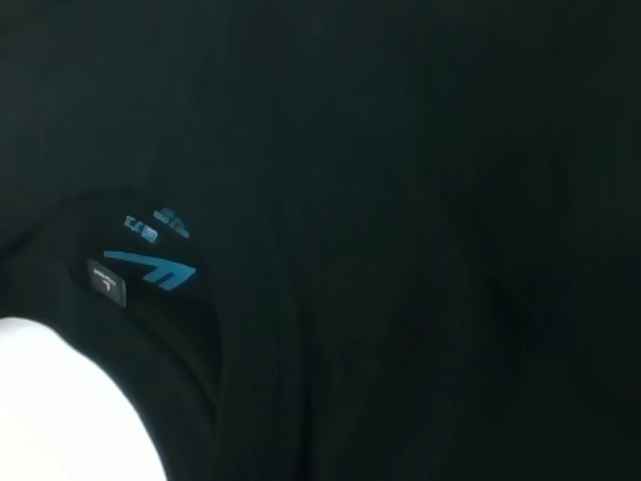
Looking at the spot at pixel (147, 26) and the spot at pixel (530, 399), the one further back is the spot at pixel (147, 26).
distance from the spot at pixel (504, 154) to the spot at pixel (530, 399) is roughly 6.5 cm
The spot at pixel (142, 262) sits 31.4 cm from the camera.
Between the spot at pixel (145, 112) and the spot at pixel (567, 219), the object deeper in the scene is the spot at pixel (145, 112).
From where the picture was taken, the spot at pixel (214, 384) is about 28.2 cm away.
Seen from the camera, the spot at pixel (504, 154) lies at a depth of 24.1 cm.
